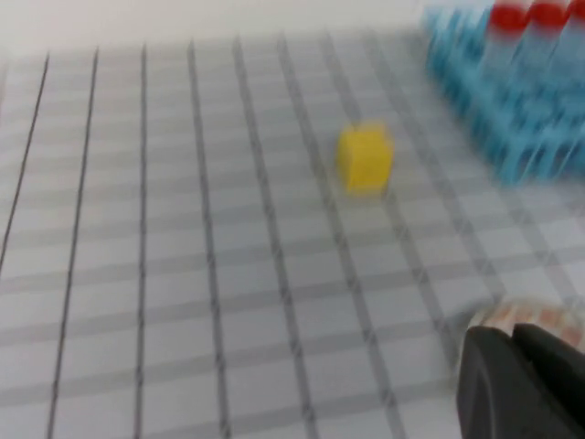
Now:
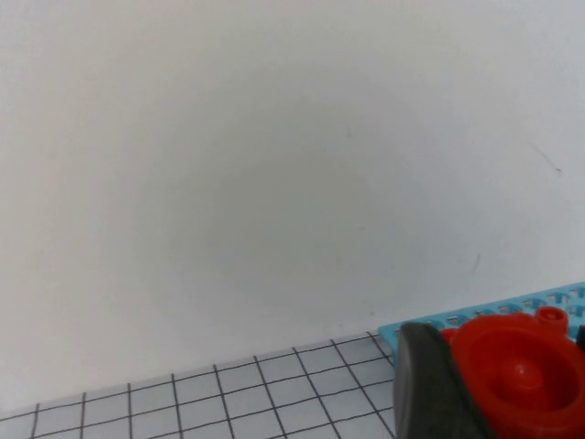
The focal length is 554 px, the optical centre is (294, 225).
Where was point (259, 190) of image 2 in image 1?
out of view
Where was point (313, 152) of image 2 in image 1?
out of view
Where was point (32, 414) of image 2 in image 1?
[45, 72]
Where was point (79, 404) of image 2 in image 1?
[93, 69]
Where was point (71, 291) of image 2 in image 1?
out of view
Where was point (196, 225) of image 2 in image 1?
out of view
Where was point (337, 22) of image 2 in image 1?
out of view
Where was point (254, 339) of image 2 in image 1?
[279, 27]
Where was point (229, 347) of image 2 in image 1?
[252, 31]
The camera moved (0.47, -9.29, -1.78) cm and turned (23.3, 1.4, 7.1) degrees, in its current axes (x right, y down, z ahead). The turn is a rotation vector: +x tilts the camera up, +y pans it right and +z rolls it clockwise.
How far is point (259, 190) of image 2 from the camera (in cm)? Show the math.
Match in image 1: out of view, so can't triangulate
Depth by eye ≈ 60.9 cm
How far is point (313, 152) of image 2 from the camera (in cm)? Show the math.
Match in image 1: out of view, so can't triangulate
Depth by eye ≈ 60.7 cm
